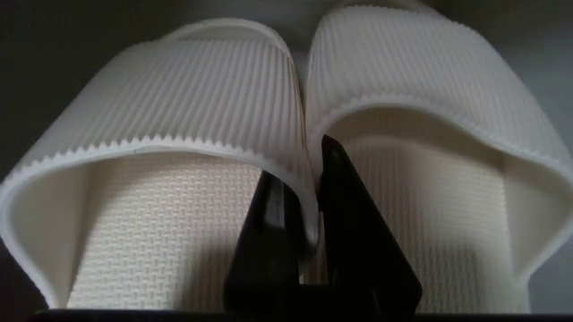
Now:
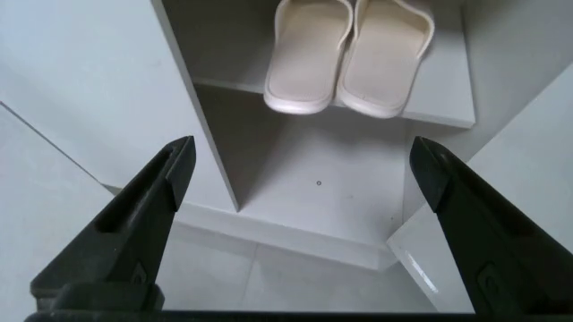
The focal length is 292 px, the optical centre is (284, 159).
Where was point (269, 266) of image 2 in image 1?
out of view
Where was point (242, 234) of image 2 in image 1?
out of view
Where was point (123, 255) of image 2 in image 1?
on the gripper
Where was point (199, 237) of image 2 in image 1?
out of view
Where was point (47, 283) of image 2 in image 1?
on the gripper
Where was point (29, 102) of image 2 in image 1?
out of view
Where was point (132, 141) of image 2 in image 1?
out of view
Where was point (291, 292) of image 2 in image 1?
out of view
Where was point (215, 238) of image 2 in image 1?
out of view
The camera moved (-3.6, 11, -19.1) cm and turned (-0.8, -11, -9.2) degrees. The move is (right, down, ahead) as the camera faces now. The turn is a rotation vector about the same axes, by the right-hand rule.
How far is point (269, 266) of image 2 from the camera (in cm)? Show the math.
Same point in image 1: out of view, so can't triangulate
Depth ≈ 59.2 cm
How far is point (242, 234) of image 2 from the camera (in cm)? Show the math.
Same point in image 1: out of view, so can't triangulate
Depth ≈ 60.6 cm
